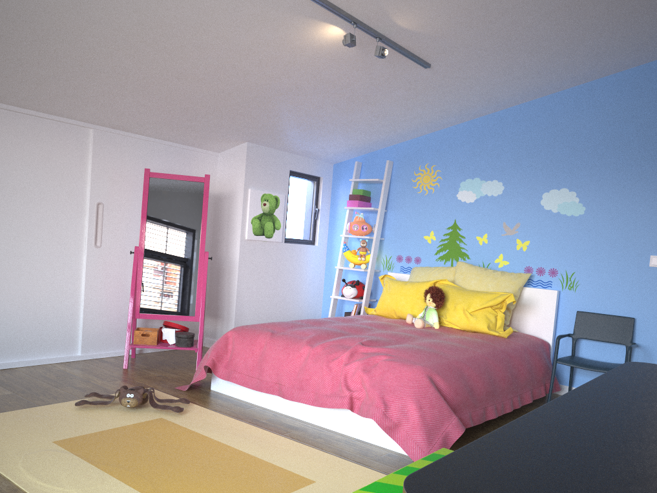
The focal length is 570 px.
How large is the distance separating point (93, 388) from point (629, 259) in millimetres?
3807

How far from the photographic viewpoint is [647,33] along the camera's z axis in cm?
372

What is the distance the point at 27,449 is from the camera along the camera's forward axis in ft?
8.19

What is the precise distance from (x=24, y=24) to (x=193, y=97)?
1.21 m

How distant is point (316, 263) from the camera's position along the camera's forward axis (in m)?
5.82

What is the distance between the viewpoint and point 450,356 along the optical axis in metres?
3.24

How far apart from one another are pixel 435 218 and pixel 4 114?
3.43 meters

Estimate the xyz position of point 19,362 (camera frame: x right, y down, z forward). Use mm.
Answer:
(-2149, 803, 3935)

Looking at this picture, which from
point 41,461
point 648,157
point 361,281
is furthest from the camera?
point 361,281

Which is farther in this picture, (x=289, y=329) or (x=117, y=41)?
(x=289, y=329)

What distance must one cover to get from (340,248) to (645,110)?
2.89m

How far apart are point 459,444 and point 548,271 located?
2.00 m

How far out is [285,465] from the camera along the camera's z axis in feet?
8.34

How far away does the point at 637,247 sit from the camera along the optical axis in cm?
414

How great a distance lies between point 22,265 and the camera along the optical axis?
3945mm

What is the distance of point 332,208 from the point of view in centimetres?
591

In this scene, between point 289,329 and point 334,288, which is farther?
point 334,288

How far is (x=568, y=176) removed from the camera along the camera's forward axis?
447 cm

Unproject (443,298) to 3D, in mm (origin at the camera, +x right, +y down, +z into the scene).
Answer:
(851, 388, 4218)

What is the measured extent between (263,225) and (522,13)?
274cm

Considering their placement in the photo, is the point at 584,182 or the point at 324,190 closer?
the point at 584,182

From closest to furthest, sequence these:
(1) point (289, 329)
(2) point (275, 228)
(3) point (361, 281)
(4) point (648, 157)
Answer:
1. (1) point (289, 329)
2. (4) point (648, 157)
3. (2) point (275, 228)
4. (3) point (361, 281)

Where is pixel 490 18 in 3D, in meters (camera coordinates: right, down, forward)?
(0.92, -1.29, 3.33)
